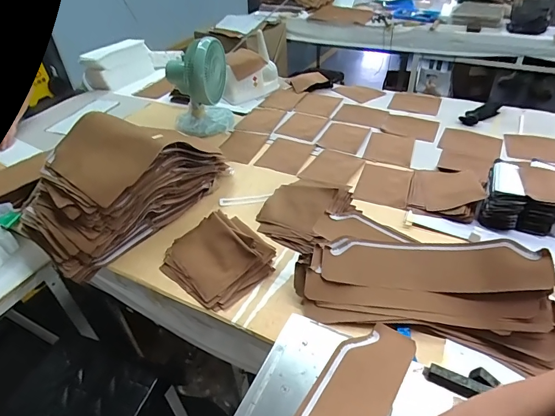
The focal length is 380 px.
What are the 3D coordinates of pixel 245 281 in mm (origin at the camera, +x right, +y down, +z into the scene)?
(-68, 157, 801)

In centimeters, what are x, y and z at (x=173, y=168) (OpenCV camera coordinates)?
(-26.7, -10.1, 97.1)

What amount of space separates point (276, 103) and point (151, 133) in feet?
2.083

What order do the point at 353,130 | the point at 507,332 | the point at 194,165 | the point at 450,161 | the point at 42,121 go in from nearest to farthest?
1. the point at 507,332
2. the point at 194,165
3. the point at 450,161
4. the point at 353,130
5. the point at 42,121

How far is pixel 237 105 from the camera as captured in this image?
64.57 inches

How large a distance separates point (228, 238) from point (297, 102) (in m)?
0.908

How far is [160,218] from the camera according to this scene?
3.193ft

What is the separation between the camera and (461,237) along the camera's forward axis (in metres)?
0.936

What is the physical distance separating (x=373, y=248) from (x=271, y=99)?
3.437 ft

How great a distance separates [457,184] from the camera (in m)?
1.049

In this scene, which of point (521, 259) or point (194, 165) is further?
point (194, 165)

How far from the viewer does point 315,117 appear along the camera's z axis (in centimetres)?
145.5

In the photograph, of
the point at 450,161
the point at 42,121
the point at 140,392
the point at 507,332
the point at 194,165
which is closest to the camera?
the point at 507,332

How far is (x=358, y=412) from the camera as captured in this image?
1.582 feet

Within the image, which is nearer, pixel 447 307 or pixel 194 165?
pixel 447 307

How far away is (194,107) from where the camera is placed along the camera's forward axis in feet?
4.761

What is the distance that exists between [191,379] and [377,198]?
0.690 m

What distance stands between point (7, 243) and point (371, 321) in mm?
980

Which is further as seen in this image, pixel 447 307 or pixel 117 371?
pixel 117 371

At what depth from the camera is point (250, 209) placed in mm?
1019

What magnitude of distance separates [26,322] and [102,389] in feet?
3.448

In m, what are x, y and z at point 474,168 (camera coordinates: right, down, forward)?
(0.590, -0.119, 1.134)

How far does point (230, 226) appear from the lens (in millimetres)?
867
